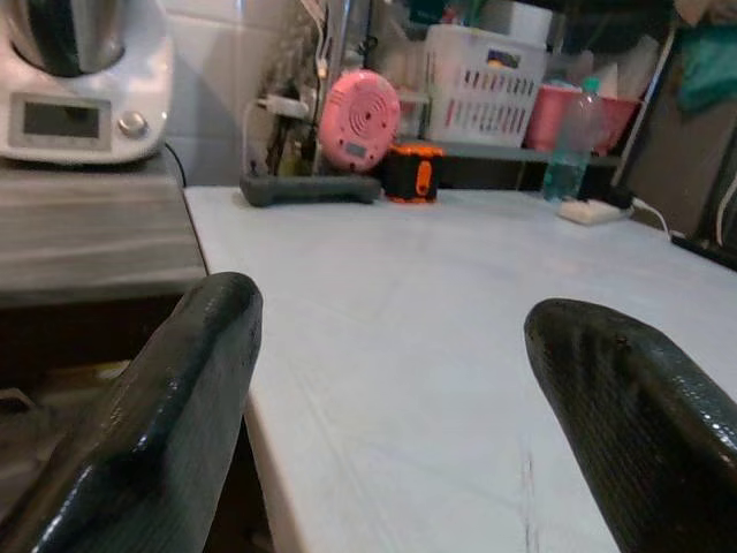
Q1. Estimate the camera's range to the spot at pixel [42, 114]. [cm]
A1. 65.0

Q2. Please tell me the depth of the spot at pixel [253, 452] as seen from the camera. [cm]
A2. 24.2

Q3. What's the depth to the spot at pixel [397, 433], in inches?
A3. 9.6

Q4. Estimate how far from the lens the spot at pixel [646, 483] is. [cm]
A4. 6.6

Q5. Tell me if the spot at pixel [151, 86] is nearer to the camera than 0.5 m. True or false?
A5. false

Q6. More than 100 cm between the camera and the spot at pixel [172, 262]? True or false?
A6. false

